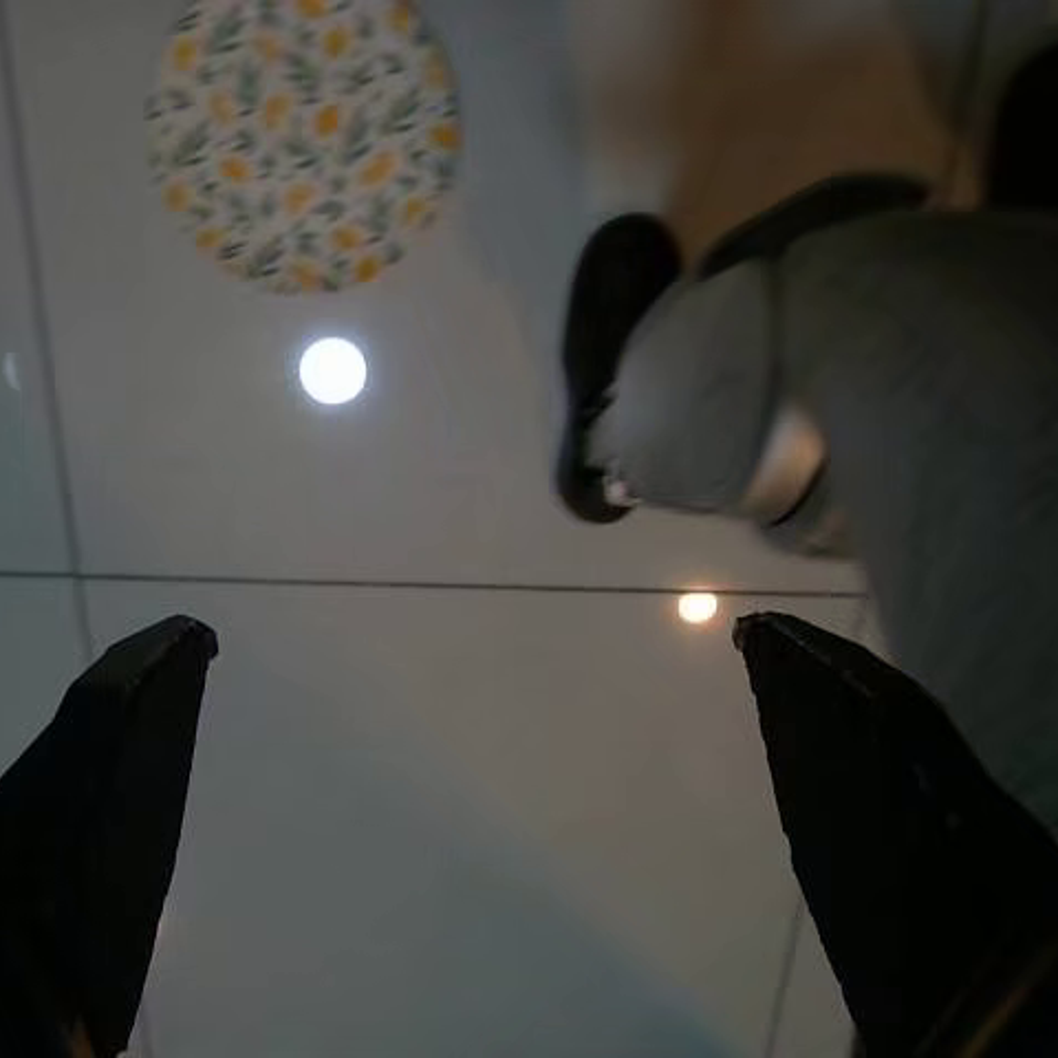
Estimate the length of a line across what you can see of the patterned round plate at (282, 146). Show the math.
Physical size ≈ 19.8 cm
Edge pixels: (150, 146), (459, 146)
Apparent size = 459 − 150 = 309 px
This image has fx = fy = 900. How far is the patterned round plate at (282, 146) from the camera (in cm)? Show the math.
Distance = focal length × physical size / apparent size = 900 × 19.8 / 309 = 57.7 cm
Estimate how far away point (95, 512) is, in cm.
66.4
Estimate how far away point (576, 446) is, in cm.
60.8
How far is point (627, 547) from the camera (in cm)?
65.2
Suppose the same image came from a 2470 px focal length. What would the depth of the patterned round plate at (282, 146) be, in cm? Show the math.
Distance = focal length × physical size / apparent size = 2470 × 19.8 / 309 = 158.3 cm
